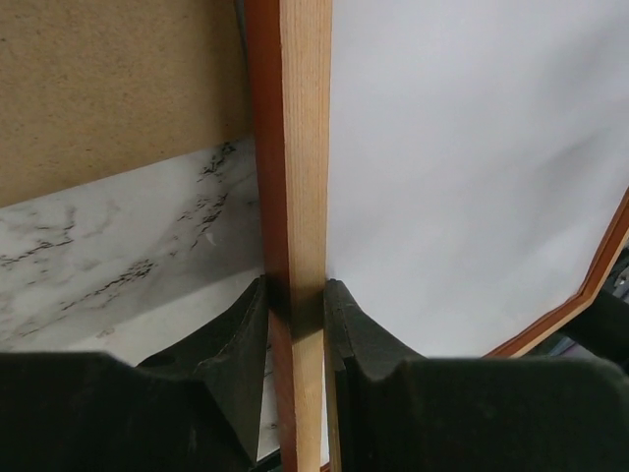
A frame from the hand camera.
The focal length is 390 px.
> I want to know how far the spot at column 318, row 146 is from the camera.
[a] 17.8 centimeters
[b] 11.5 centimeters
b
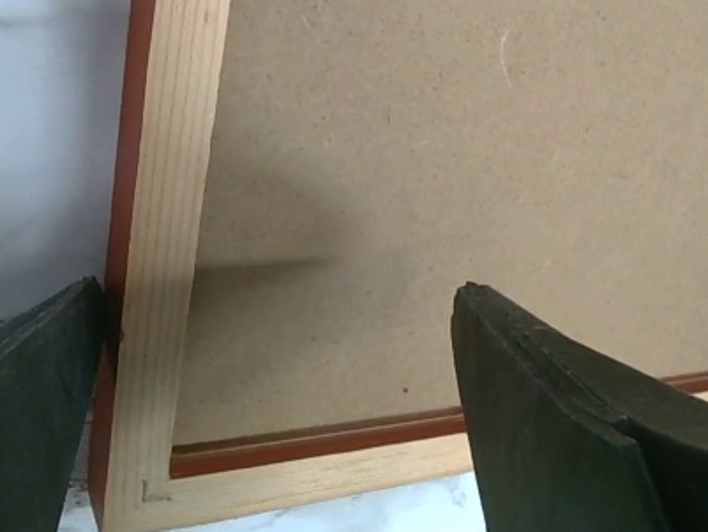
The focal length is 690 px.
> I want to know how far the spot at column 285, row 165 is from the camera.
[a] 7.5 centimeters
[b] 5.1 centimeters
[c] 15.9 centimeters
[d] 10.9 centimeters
c
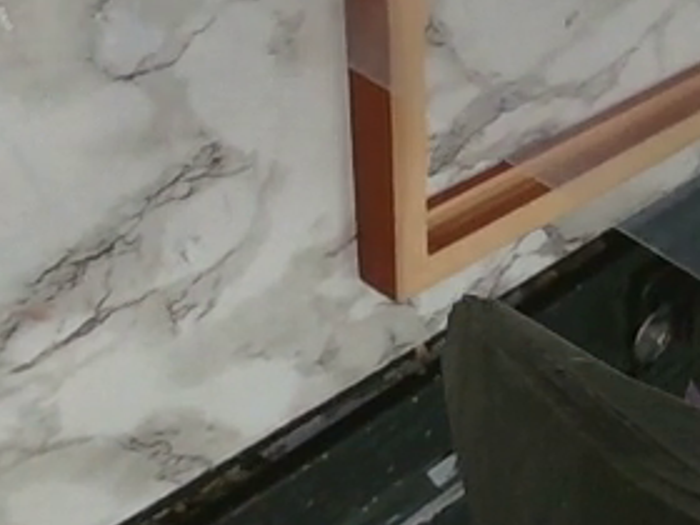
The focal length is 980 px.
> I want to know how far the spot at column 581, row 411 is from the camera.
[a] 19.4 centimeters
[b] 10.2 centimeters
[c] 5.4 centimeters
b
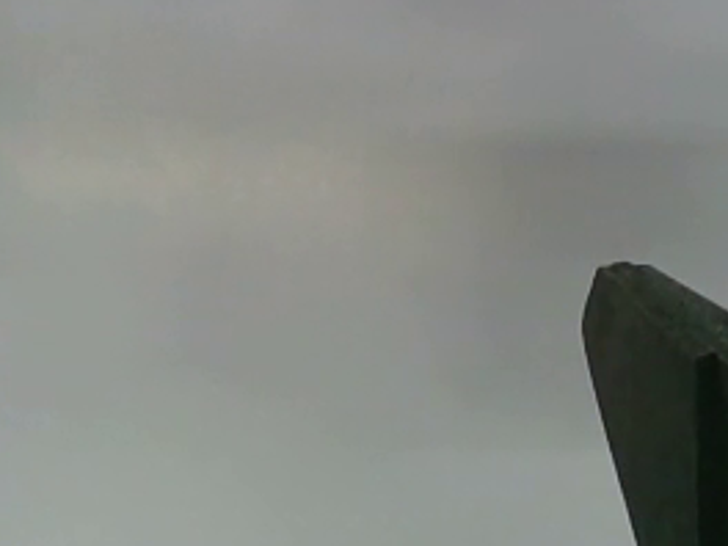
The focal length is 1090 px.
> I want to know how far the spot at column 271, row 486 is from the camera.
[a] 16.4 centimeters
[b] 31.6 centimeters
b
